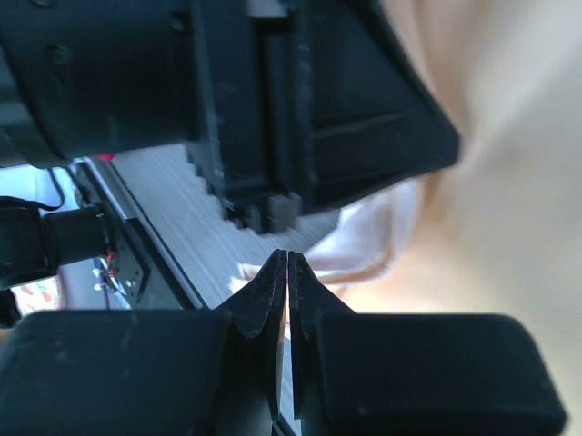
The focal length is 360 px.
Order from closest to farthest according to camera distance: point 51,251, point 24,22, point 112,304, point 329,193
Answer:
1. point 24,22
2. point 329,193
3. point 51,251
4. point 112,304

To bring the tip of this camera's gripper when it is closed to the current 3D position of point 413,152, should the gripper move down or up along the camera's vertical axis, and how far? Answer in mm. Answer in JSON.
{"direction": "up", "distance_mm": 42}

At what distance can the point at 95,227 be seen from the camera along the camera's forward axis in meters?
0.41

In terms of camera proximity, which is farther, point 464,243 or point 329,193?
point 464,243

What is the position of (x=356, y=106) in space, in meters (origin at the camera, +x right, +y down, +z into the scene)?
(0.020, -0.034, 0.110)

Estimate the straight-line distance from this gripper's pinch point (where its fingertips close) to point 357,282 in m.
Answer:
0.06

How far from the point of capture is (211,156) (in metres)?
0.08

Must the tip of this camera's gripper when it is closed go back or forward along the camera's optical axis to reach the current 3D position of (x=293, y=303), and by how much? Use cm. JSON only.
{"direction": "back", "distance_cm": 6.0}

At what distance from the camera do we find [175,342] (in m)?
0.03

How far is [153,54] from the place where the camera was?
7.2cm

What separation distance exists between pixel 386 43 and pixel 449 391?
100mm

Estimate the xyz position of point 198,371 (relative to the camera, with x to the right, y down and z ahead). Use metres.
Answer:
(-0.008, 0.014, 0.031)

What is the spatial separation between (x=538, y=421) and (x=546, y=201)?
5.18 inches

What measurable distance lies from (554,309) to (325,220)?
11.6 cm

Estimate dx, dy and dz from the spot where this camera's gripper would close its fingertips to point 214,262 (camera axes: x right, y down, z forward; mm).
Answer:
(-64, 20, 153)

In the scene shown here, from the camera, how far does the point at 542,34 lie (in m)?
0.12

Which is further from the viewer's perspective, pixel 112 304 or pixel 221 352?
pixel 112 304

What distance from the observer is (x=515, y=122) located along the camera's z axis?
0.14m

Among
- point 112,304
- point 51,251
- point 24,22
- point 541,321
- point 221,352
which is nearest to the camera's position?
point 221,352

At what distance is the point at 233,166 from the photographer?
7.7cm

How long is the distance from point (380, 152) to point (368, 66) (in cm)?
2.8

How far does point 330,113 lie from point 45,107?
0.07m

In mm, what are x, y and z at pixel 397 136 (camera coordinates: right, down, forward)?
(36, -28, 122)

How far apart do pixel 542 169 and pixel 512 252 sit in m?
0.04

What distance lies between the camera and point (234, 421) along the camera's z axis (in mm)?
45

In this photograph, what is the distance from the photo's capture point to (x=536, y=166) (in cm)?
13.4

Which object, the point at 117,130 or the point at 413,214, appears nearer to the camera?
the point at 117,130
